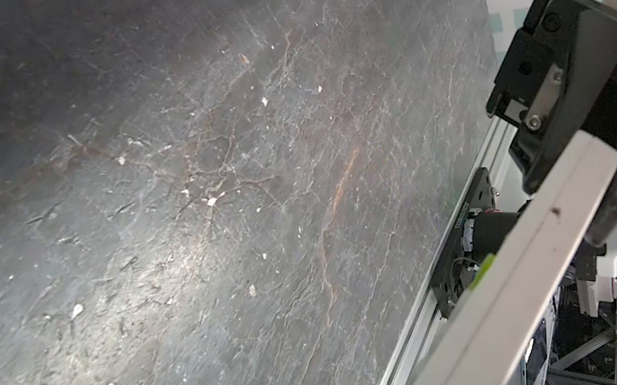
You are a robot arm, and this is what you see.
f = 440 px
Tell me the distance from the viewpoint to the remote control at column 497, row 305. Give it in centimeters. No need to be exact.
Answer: Roughly 9 cm
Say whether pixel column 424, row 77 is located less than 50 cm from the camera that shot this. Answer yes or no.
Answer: Yes
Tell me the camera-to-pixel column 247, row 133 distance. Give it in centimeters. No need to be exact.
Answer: Roughly 25 cm
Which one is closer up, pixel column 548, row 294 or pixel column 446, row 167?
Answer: Pixel column 548, row 294
